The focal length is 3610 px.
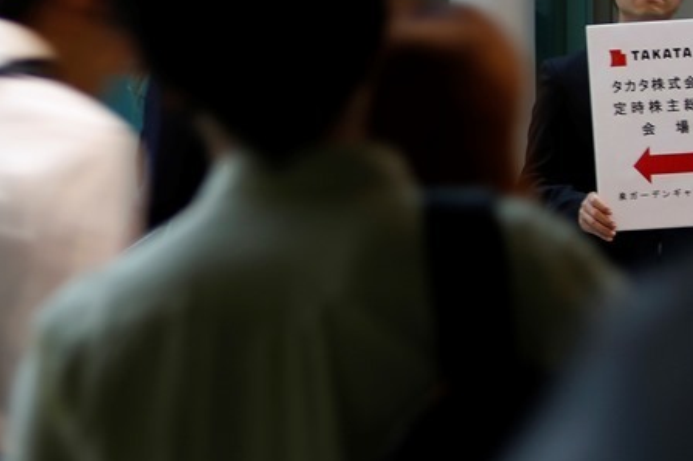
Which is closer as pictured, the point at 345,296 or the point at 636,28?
the point at 345,296

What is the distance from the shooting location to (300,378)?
9.34ft

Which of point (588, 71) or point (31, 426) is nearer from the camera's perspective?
point (31, 426)

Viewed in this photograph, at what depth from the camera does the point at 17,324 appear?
442cm

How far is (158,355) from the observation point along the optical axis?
9.42 feet

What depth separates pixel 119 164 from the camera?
4.52 metres

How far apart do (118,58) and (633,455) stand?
3.63 m

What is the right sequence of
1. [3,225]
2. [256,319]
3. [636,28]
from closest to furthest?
[256,319], [3,225], [636,28]

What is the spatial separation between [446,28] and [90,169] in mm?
1228

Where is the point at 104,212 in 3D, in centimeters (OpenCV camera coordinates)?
(-30, -2, 444)

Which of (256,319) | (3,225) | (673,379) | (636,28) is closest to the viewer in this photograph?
(673,379)

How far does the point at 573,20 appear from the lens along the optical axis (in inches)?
707

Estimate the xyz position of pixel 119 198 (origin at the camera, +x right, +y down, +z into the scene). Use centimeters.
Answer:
(-28, -4, 450)

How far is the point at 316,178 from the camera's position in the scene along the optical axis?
2.96m

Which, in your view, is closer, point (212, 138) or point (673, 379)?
point (673, 379)

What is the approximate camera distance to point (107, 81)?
5.16 m

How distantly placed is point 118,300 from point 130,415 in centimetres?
9

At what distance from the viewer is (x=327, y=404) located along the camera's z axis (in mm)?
2870

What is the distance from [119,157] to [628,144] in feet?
20.4

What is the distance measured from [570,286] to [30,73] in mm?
1936

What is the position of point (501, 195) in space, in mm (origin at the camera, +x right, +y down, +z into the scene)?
(137, -31, 3184)

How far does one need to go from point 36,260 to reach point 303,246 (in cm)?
154

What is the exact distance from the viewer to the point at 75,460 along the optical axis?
2.96 metres
